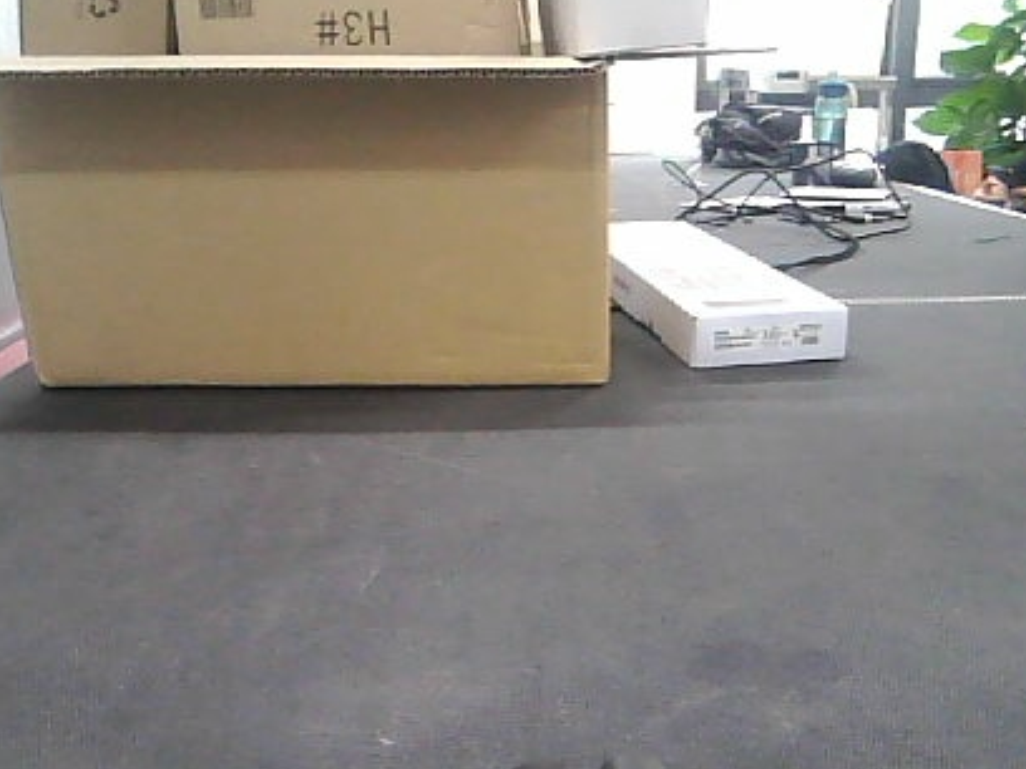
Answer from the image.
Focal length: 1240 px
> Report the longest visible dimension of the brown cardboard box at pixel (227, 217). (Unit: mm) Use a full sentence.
The span of the brown cardboard box at pixel (227, 217) along its longest direction is 437 mm.
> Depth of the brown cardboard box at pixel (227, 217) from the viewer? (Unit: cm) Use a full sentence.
The distance from the camera to the brown cardboard box at pixel (227, 217) is 92.0 cm.
